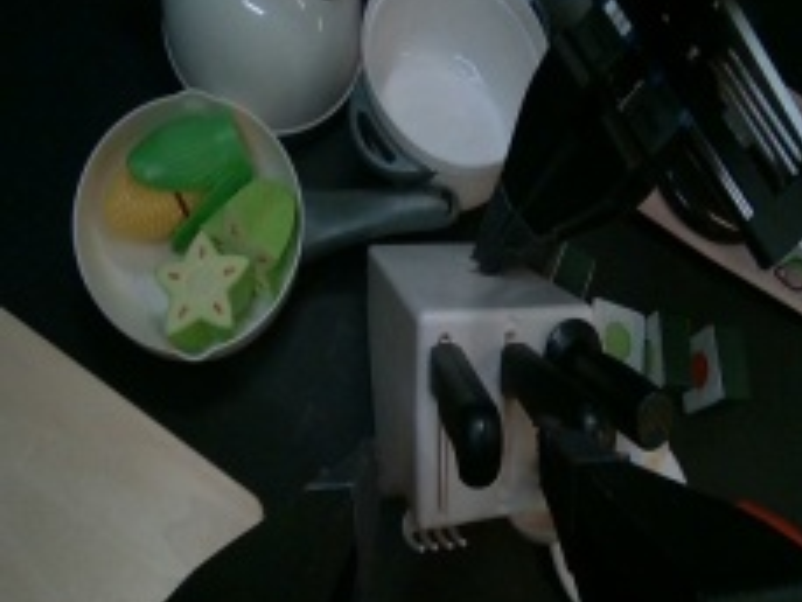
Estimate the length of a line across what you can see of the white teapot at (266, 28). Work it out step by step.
Actual size: about 10.9 cm
Endpoints: (162, 28), (358, 28)
Size in pixels = 358 - 162 = 196 px
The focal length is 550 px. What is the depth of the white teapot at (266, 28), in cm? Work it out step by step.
Depth = focal length * actual size / size in pixels = 550 * 10.9 / 196 = 30.6 cm
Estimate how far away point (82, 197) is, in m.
0.27
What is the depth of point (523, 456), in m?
0.20
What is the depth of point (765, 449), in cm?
36.1
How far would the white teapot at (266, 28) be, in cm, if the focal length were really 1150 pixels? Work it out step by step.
Depth = focal length * actual size / size in pixels = 1150 * 10.9 / 196 = 64.0 cm
